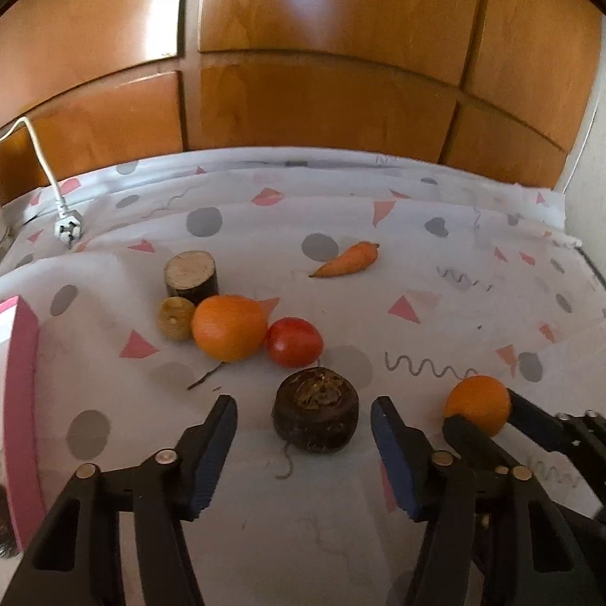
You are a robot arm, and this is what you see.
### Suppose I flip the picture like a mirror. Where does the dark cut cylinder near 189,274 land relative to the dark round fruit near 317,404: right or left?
right

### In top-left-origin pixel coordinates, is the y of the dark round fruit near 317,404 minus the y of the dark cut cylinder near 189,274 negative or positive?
positive

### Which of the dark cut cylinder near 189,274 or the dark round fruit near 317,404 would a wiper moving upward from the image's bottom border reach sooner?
the dark round fruit

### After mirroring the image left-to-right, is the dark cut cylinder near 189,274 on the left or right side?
right

